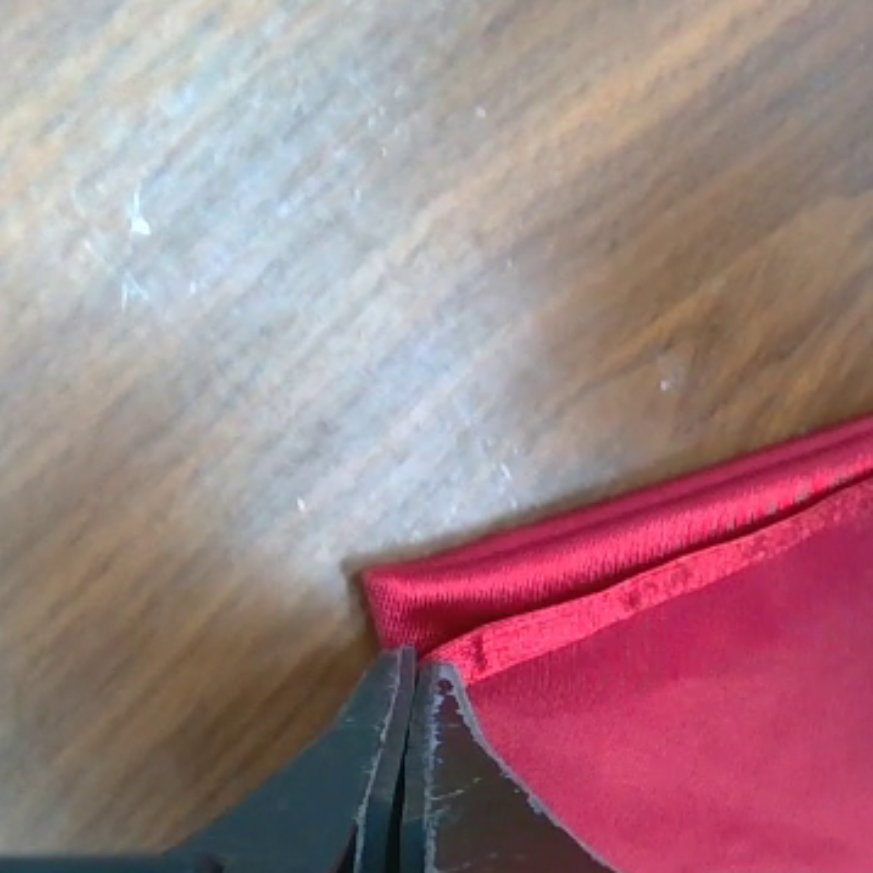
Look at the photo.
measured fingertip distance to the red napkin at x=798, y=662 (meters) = 0.089
